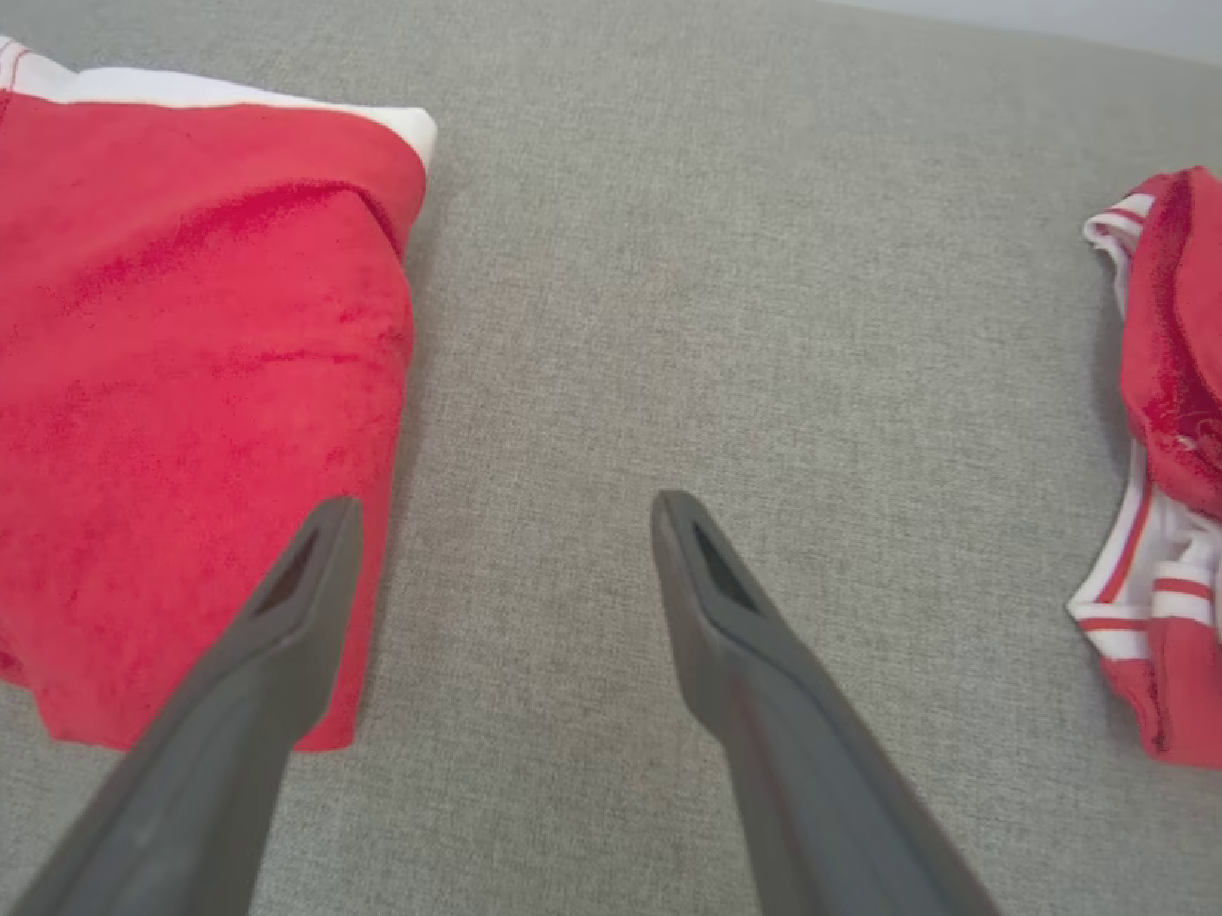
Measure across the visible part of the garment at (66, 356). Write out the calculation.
Actual size ≈ 17.5 cm
Endpoints: (9, 679), (118, 68)
Apparent size = √((118 − 9)² + (679 − 68)²) = 621 px
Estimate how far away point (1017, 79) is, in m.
0.304
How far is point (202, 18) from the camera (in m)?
0.303
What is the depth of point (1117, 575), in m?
0.196
